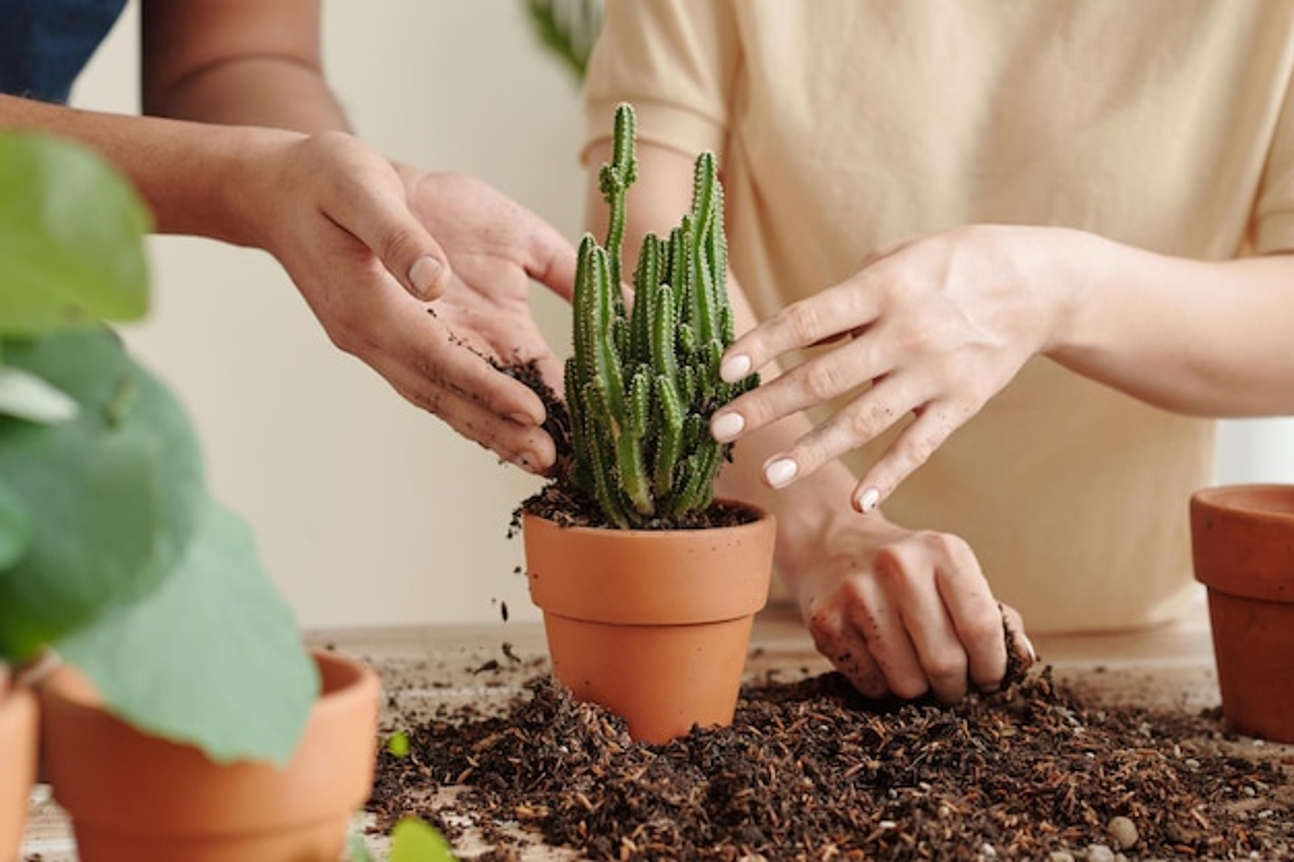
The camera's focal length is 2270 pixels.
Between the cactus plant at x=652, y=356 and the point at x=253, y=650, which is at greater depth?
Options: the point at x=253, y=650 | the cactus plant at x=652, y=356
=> the cactus plant at x=652, y=356
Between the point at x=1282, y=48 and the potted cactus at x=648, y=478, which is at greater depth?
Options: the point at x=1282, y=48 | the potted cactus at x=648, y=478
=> the point at x=1282, y=48
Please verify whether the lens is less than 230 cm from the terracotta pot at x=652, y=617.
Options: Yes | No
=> Yes
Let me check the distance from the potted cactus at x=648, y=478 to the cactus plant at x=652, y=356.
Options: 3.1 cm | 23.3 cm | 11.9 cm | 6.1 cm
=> 6.1 cm
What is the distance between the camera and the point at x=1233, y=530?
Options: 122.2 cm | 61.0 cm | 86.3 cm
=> 122.2 cm
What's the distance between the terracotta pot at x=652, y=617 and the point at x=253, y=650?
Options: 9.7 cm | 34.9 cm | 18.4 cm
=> 34.9 cm
